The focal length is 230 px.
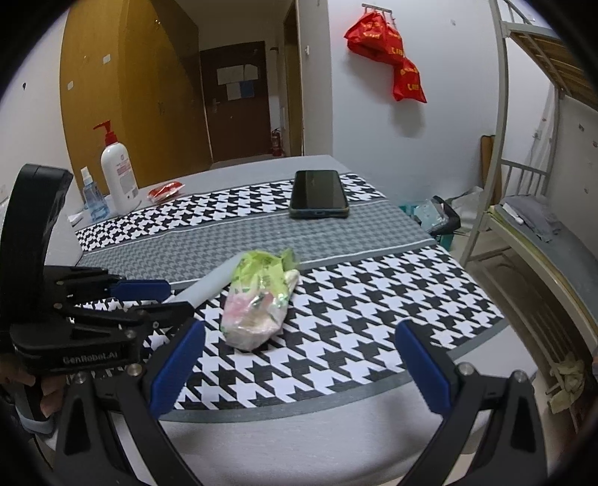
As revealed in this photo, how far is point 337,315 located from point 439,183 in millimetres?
1793

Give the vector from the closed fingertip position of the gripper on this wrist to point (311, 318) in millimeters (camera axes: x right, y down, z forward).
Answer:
(8, 12, 40)

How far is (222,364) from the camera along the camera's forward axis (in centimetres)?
13.9

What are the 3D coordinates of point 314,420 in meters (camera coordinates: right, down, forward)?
(0.009, 0.096, 0.107)

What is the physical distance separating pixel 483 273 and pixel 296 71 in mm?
2664

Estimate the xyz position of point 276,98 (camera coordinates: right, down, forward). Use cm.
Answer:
(-37.7, -251.3, 306.1)

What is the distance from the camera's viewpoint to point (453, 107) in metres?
1.112

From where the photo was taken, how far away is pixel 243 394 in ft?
0.398

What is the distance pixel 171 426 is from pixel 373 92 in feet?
4.935

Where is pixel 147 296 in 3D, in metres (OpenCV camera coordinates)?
(-0.135, 0.037, 0.169)

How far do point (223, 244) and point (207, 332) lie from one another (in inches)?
4.64

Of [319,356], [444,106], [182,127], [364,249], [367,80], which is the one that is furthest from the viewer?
[182,127]

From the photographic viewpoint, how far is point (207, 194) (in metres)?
0.380

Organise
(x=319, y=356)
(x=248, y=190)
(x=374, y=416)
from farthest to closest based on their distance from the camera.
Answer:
1. (x=248, y=190)
2. (x=319, y=356)
3. (x=374, y=416)

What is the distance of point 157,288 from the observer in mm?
176

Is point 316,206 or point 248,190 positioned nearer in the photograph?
point 316,206

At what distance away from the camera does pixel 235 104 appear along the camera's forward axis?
2992 mm

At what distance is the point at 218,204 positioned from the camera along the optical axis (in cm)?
34.1

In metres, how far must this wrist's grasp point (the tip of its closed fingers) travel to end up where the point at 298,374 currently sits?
0.041

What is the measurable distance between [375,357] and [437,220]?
1473 millimetres

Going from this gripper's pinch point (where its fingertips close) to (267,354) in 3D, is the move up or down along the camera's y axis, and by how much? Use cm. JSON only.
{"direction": "down", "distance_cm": 3.2}

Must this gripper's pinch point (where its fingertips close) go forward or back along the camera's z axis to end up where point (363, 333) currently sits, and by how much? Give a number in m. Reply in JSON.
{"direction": "forward", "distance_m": 0.025}

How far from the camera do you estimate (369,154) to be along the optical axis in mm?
1287

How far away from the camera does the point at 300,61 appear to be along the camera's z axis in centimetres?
145.4

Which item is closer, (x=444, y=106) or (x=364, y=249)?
(x=364, y=249)

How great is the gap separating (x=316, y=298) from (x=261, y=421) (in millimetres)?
106
